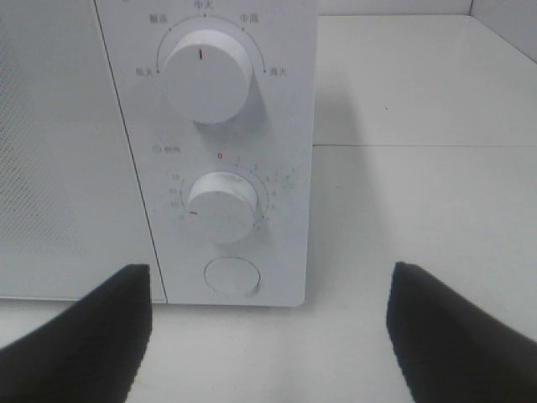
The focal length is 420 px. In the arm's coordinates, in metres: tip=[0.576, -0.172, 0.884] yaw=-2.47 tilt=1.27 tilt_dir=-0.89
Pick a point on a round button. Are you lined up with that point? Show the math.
Round button: pixel (232, 275)
Spot straight below the gripper: below the picture
Offset right in the picture: about -0.019 m
Offset up in the picture: about 0.100 m
Picture right, in the arm's axes = (cos(yaw), sin(yaw)) = (cos(-2.47), sin(-2.47)) = (-0.783, -0.622)
Picture up, in the arm's axes = (-sin(yaw), cos(yaw)) = (0.622, -0.783)
Move = offset right * picture right + offset up * picture up = -0.019 * (-0.783, -0.622) + 0.100 * (0.622, -0.783) = (0.077, -0.066) m
Goal = tip + move = (0.576, -0.172) + (0.077, -0.066) = (0.653, -0.238) m
Distance to move = sqrt(0.077^2 + (-0.066)^2) = 0.101 m
Lined up (within 0.02 m)? 0.101 >= 0.02, so no
